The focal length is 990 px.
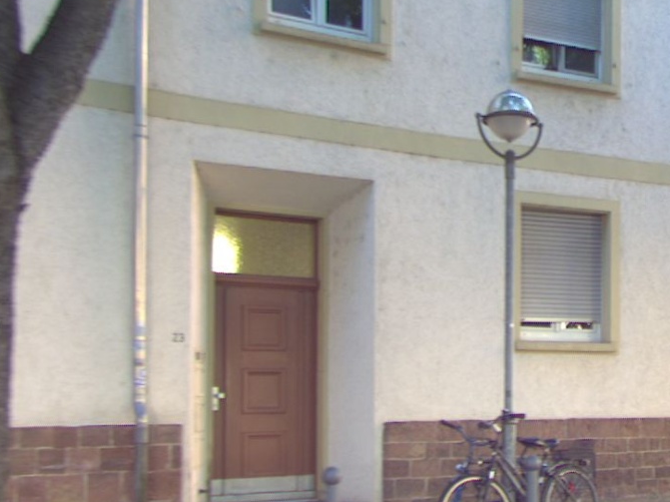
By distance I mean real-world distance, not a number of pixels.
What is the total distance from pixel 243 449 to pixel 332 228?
98.2 inches

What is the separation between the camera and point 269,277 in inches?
430

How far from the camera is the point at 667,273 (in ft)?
38.8

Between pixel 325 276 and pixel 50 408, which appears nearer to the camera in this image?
pixel 50 408

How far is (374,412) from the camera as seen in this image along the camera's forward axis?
1046cm

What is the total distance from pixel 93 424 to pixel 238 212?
2.77 metres

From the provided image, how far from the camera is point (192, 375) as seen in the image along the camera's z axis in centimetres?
979

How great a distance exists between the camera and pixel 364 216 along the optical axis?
1078 centimetres

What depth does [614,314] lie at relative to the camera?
37.9 feet

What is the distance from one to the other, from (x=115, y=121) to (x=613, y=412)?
20.6 feet

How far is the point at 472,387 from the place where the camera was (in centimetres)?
1089

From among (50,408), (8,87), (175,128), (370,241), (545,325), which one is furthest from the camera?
(545,325)

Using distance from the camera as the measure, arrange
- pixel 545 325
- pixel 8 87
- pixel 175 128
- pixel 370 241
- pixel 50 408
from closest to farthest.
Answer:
pixel 8 87
pixel 50 408
pixel 175 128
pixel 370 241
pixel 545 325

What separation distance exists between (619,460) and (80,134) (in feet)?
22.1

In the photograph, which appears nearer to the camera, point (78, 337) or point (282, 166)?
point (78, 337)

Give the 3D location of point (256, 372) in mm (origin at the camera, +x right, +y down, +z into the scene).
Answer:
(-828, 1258, 10810)

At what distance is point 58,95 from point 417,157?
551cm

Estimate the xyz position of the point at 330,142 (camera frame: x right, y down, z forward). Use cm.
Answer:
(-2, -107, 1062)

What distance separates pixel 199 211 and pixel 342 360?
214 centimetres

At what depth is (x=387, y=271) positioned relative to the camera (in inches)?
421

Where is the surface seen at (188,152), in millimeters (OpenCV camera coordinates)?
(-1359, -889, 10033)

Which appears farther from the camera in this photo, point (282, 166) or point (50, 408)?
point (282, 166)

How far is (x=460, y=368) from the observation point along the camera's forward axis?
35.7 feet
